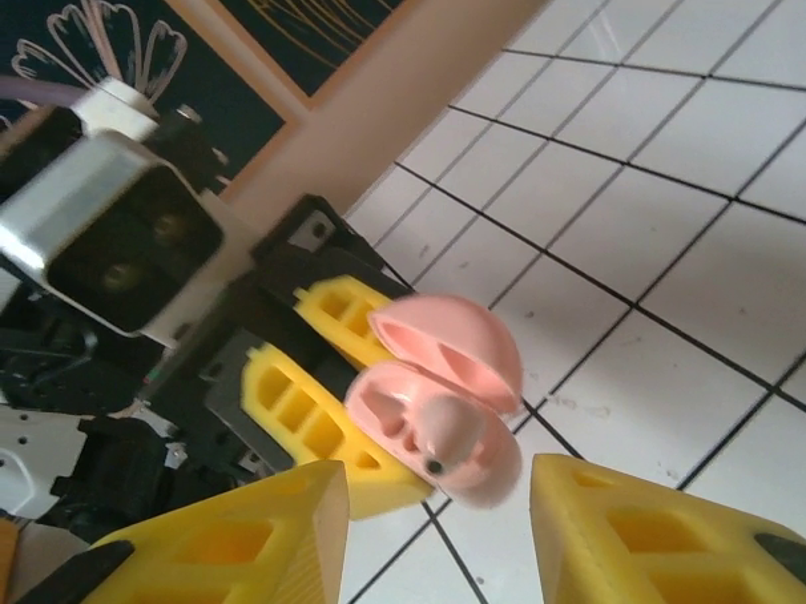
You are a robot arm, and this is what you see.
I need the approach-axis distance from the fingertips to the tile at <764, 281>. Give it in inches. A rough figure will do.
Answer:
9 inches
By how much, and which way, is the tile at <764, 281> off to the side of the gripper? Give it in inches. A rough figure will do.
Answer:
8 inches to the right
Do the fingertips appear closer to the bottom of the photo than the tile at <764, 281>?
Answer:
yes
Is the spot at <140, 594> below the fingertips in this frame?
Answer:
yes
